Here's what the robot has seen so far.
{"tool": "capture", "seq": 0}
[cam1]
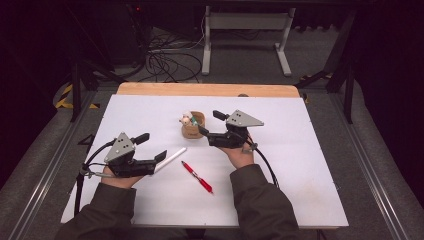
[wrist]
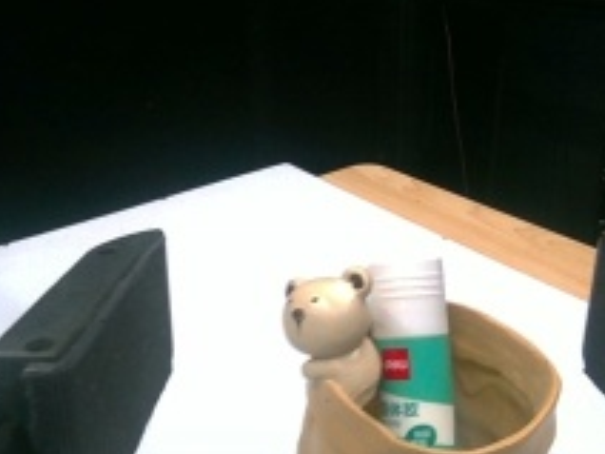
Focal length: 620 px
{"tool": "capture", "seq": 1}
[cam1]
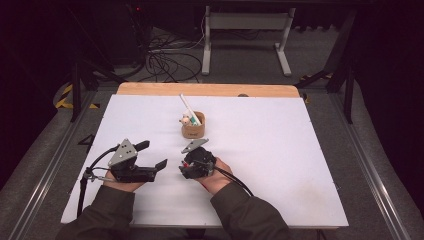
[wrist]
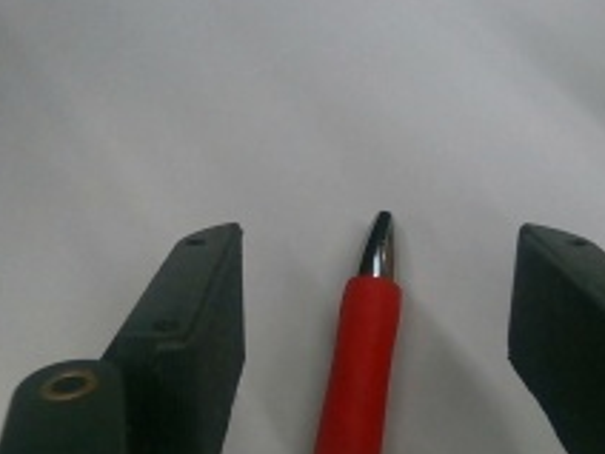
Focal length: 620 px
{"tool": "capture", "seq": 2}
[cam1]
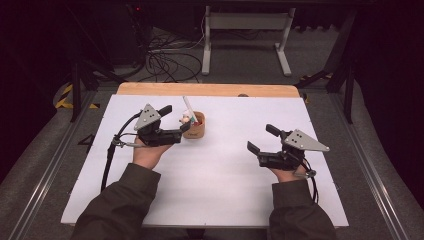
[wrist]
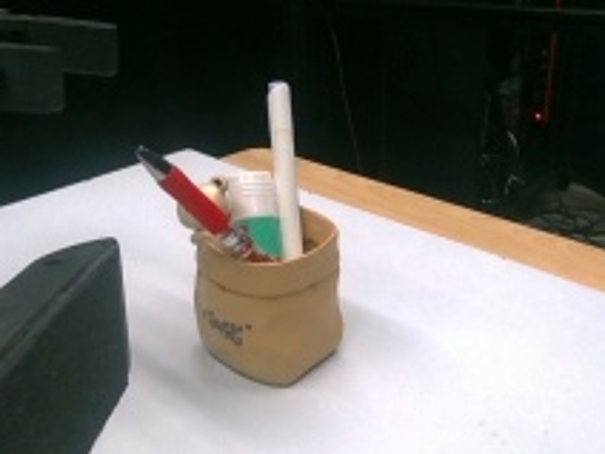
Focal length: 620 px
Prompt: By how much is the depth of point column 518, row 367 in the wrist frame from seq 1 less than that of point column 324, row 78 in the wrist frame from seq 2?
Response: 1482mm

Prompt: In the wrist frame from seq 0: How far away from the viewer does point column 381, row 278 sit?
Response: approximately 201mm

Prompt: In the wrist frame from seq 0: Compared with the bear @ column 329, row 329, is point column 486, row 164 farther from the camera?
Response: yes

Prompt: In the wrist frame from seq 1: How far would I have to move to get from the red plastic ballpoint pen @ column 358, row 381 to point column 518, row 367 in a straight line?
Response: approximately 28mm

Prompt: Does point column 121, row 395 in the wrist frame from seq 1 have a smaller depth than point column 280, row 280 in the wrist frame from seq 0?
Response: yes

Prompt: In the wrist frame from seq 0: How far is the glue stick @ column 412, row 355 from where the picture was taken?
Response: approximately 199mm

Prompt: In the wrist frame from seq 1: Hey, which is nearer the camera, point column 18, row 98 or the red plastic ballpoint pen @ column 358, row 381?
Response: the red plastic ballpoint pen @ column 358, row 381

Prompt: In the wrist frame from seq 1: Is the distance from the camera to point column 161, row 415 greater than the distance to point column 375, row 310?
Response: no

